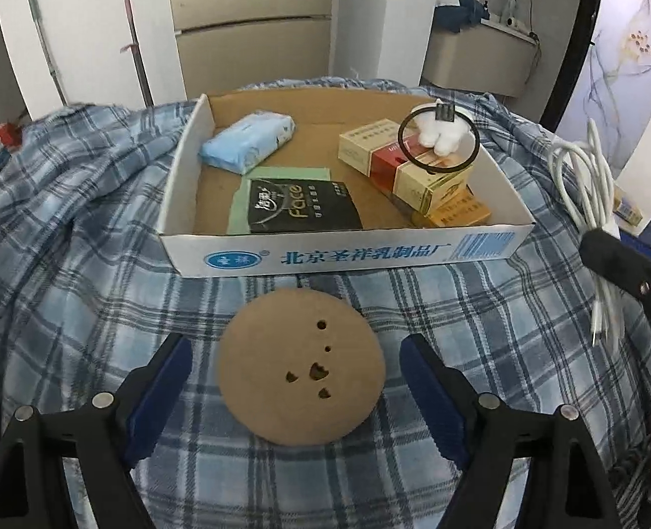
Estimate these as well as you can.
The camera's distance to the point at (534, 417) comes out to 6.4 cm.
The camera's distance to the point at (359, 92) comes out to 26.8 cm.
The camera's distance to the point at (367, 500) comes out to 11.4 cm.
